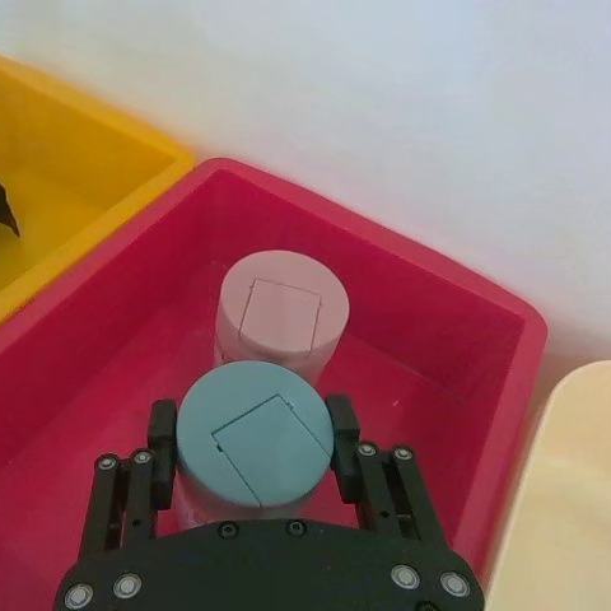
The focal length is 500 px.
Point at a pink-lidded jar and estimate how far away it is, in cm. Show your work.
Pixel: (283, 307)
Edge pixels: (219, 296), (344, 328)
Size in the image = sqrt((344 - 219)^2 + (328 - 296)^2) = 129 px
Real size ≈ 4.7 cm
Depth = focal length * real size / size in the image = 500 * 4.7 / 129 = 18.2 cm
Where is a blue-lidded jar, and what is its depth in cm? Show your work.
Pixel: (255, 432)
Edge pixels: (176, 434), (332, 434)
Size in the image = 332 - 176 = 156 px
Real size ≈ 5.1 cm
Depth = focal length * real size / size in the image = 500 * 5.1 / 156 = 16.3 cm
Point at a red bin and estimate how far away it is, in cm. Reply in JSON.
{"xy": [383, 267], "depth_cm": 23.7}
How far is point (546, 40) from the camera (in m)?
0.17
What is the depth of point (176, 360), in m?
0.26
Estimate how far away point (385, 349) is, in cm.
26.8
